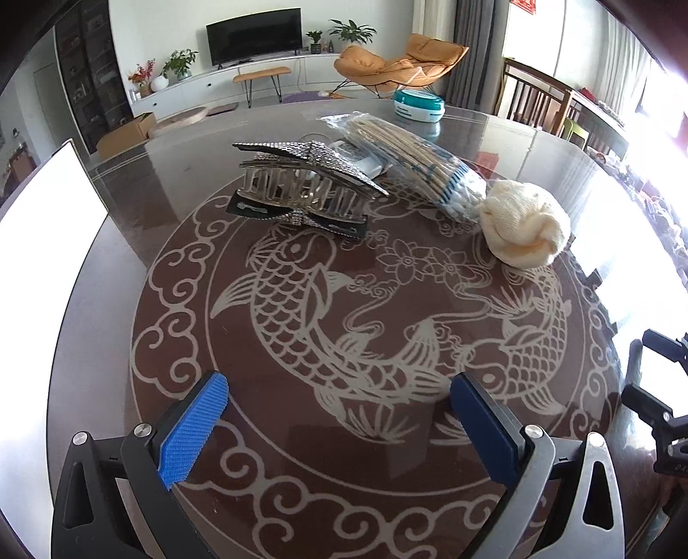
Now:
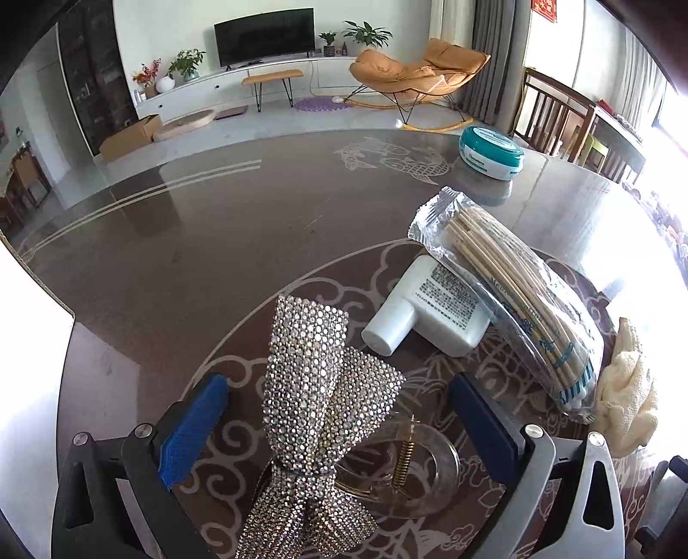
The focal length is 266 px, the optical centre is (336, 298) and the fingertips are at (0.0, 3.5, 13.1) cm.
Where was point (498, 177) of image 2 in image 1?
[421, 119]
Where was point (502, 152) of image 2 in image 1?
[423, 101]
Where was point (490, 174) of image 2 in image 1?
[414, 118]
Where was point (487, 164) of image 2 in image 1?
[410, 110]
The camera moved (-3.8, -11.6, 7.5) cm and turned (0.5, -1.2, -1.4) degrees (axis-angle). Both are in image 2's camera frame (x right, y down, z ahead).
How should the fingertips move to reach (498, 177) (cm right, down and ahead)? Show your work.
Same point in image 1: (421, 119)
Lens distortion: too large to triangulate
Estimated depth: about 22.2 cm
Right of the camera: about 17.1 cm
Down from the camera: about -12.7 cm
Offset = (right, down, depth) - fingertips = (17.1, -12.7, 22.2) - (0.0, 3.5, 13.1) = (17.1, -16.2, 9.1) cm
Is that point where the fingertips would close? no
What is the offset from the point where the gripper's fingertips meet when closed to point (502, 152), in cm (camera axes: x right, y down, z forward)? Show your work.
Same point in image 1: (423, 101)
Lens distortion: too large to triangulate
Estimated depth: about 20.2 cm
Right of the camera: about 16.9 cm
Down from the camera: about -14.8 cm
Offset = (right, down, depth) - fingertips = (16.9, -14.8, 20.2) - (0.0, 3.5, 13.1) = (16.9, -18.3, 7.1) cm
Is that point where the fingertips would close? no
